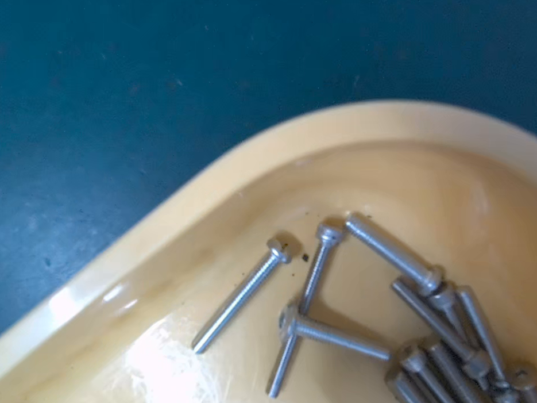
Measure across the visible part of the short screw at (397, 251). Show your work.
Actual span: about 3.6 cm
Opposite edges: (352, 212), (437, 287)
Span in the image = sqrt((437 - 352)^2 + (287 - 212)^2) = 113 px
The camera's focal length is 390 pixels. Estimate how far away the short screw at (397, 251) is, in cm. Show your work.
Distance = focal length * actual span / span in the image = 390 * 3.6 / 113 = 12.4 cm
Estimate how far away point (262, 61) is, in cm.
12.9
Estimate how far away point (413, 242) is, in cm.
12.9
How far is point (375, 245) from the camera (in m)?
0.128
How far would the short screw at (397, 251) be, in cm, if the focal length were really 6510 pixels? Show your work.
Distance = focal length * actual span / span in the image = 6510 * 3.6 / 113 = 207.4 cm
